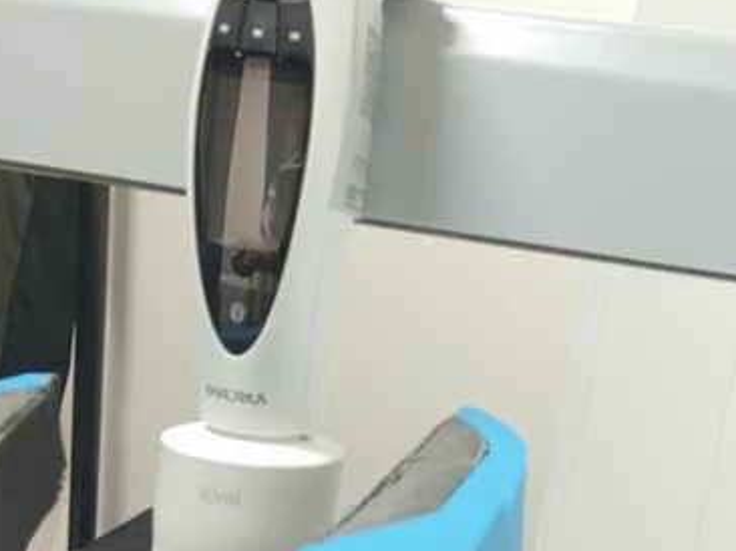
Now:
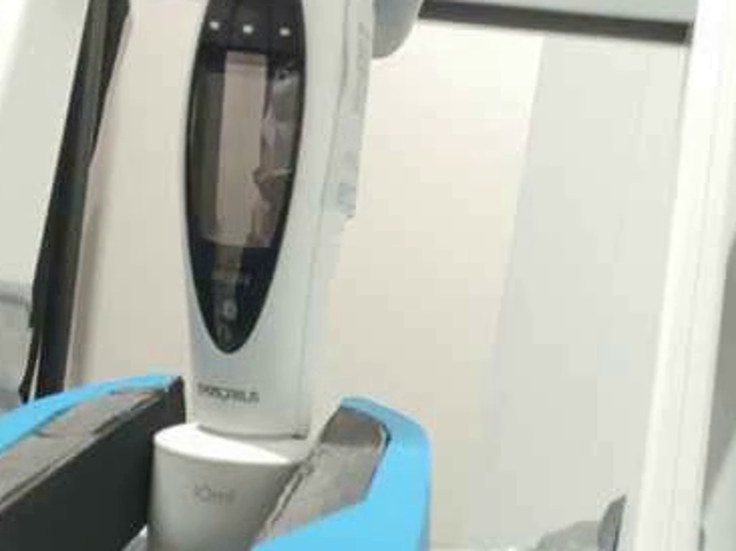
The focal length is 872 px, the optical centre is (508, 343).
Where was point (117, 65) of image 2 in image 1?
out of view
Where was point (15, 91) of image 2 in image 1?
out of view
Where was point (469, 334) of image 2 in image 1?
[538, 307]
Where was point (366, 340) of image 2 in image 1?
[424, 309]
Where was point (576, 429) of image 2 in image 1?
out of view
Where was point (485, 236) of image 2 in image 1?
hidden
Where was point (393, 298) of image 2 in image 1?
[452, 263]
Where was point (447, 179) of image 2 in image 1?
hidden
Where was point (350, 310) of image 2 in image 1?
[406, 275]
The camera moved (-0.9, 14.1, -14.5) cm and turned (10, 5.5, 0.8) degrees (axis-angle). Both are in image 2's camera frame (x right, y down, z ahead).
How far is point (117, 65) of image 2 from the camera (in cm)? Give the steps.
Match in image 1: out of view, so can't triangulate
Depth: about 115.4 cm
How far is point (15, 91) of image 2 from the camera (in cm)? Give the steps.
Match in image 1: out of view, so can't triangulate
Depth: about 33.7 cm
